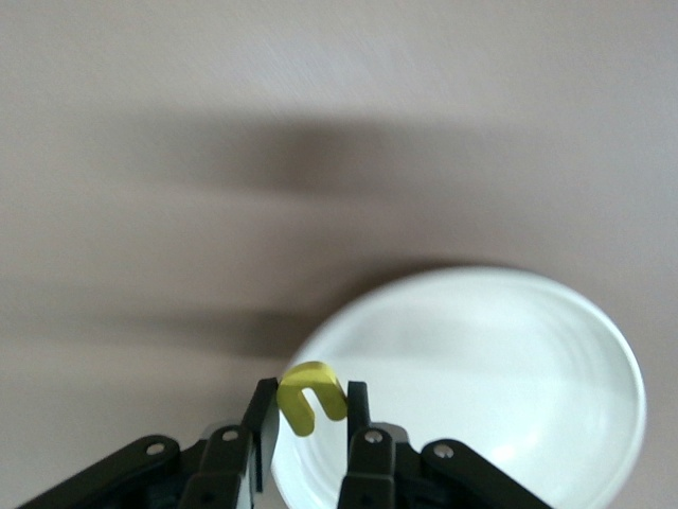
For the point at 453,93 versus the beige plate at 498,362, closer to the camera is the point at 453,93.
